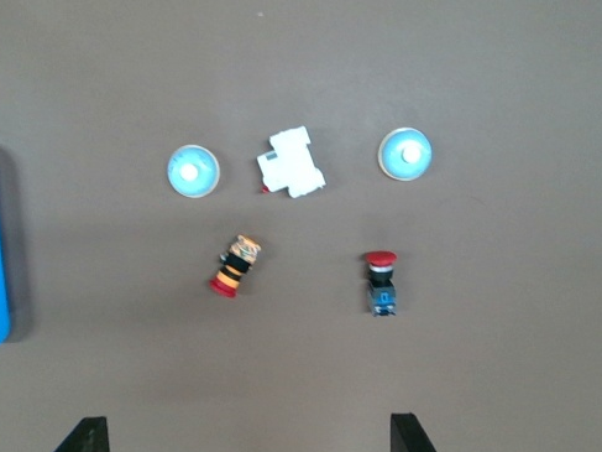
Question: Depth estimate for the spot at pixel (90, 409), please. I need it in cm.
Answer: Estimated at 64.9 centimetres.

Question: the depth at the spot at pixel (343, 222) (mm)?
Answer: It's 623 millimetres away.

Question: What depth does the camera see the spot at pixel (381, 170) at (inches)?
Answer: 24.2 inches, roughly.

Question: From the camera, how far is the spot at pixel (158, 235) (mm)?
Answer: Around 617 millimetres.

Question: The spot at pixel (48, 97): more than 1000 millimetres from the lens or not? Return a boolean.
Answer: False

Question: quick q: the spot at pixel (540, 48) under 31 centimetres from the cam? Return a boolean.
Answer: False

